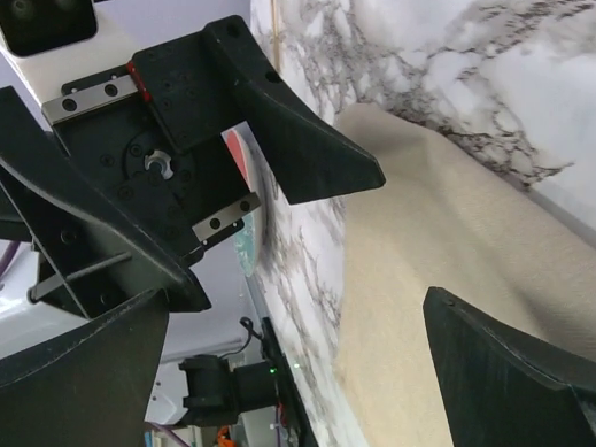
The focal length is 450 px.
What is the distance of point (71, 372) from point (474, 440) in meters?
0.090

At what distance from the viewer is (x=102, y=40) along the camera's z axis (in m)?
0.226

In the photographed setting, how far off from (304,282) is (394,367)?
19.6 centimetres

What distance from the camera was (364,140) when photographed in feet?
0.876

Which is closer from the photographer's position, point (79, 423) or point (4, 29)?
point (79, 423)

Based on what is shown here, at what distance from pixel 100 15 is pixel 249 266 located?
0.465 meters

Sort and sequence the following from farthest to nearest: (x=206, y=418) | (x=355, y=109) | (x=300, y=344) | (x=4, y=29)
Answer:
1. (x=206, y=418)
2. (x=300, y=344)
3. (x=355, y=109)
4. (x=4, y=29)

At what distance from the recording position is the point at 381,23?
26.4 cm

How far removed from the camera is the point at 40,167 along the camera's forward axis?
170 mm

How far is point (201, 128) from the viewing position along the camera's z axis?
0.230 metres

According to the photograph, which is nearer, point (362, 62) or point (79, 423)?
point (79, 423)

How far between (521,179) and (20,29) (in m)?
0.221

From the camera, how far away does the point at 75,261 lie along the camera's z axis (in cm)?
18.8

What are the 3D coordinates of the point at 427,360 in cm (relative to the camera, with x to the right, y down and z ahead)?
(7.4, 7.8, 25.2)

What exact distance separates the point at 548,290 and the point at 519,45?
9.2cm

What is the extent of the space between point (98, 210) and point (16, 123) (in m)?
0.052

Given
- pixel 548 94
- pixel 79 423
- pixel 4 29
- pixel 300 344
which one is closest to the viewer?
pixel 79 423

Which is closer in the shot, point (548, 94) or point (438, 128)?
point (548, 94)

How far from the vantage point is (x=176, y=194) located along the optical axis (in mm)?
236

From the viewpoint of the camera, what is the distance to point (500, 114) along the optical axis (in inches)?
7.10

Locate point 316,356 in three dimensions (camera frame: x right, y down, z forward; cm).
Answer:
(1.9, 13.9, 46.6)

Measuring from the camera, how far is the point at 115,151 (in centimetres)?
22.3

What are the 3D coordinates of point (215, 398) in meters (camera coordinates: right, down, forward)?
(-0.105, 0.222, 0.567)
